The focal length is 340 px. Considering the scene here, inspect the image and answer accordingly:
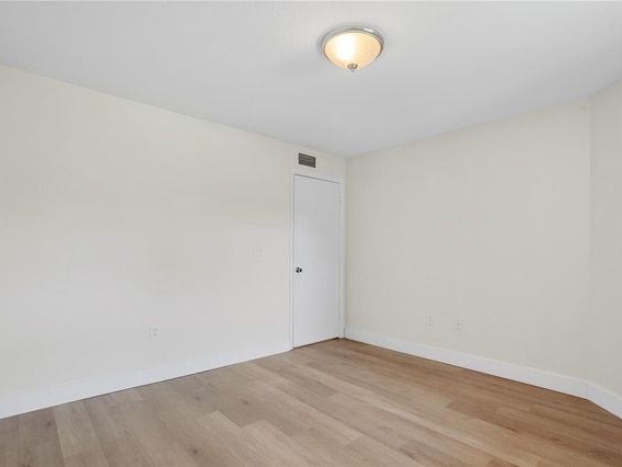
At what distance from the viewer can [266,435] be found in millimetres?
2301

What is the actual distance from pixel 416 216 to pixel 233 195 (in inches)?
87.1

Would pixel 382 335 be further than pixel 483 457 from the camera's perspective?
Yes

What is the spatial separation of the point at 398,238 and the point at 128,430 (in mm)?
3379

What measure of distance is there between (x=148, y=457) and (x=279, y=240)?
2603 millimetres

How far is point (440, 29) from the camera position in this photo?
2053 millimetres

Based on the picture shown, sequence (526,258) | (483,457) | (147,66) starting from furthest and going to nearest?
(526,258) → (147,66) → (483,457)

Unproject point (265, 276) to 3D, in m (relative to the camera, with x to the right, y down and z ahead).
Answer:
(-0.54, 0.52, 4.13)

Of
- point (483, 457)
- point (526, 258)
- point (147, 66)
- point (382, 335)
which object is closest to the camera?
point (483, 457)

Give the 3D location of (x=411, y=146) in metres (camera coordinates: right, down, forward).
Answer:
(1.27, -1.10, 4.30)

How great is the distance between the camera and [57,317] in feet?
9.11

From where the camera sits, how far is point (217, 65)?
8.32 feet

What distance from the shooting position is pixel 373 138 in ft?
13.7

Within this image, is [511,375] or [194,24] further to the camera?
[511,375]

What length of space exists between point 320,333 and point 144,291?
2.41 meters

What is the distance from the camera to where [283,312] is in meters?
4.27

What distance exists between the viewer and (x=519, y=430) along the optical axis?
7.71 ft

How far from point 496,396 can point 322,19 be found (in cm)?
320

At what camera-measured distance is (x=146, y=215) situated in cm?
325

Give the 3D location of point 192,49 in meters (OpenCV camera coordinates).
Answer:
(-0.81, -1.25, 2.34)

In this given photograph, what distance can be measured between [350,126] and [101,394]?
3.48 meters

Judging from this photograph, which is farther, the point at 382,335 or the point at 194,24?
the point at 382,335

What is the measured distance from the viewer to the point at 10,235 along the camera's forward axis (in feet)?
8.58
